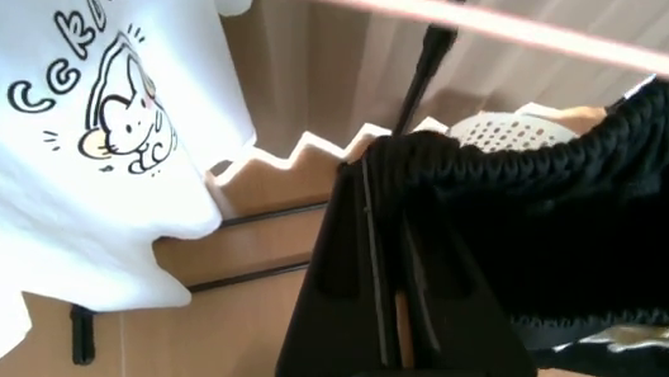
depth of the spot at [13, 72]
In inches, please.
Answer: About 13.0 inches.
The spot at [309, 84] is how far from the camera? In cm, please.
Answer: Its depth is about 105.8 centimetres.
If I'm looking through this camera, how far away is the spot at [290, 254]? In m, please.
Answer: 1.192 metres or so.
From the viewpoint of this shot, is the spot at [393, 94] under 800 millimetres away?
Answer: no
